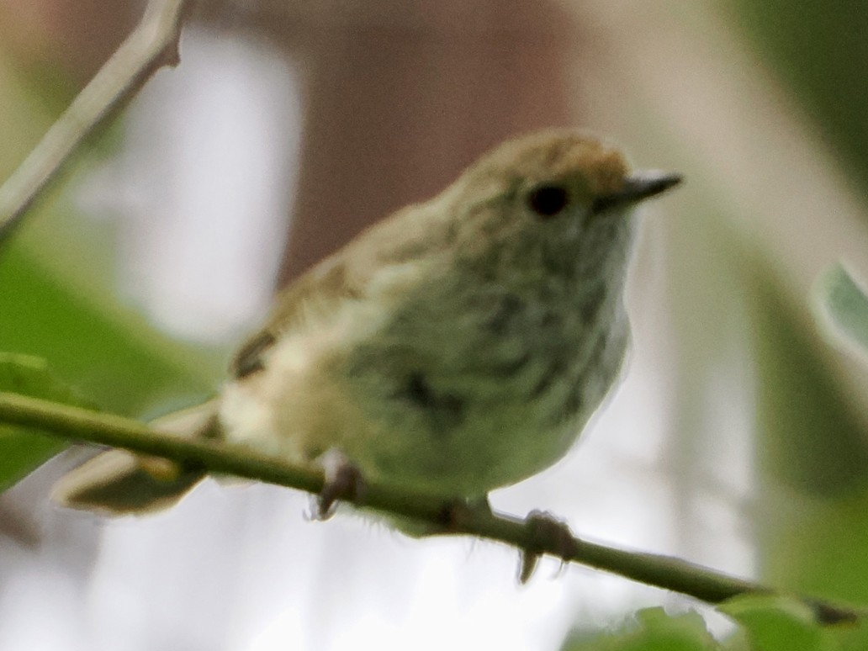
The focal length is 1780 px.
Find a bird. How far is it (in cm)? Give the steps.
Pixel: (431, 336)
Edge pixels: (57, 503), (678, 180)
Apparent size = √((678 − 57)² + (503 − 180)²) = 700 px
Physical size ≈ 8.8 cm
Distance = focal length × physical size ÷ apparent size = 1780 × 8.8 ÷ 700 = 22.4 cm
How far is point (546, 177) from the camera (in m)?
0.231
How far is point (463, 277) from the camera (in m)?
0.226
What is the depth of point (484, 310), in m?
0.220
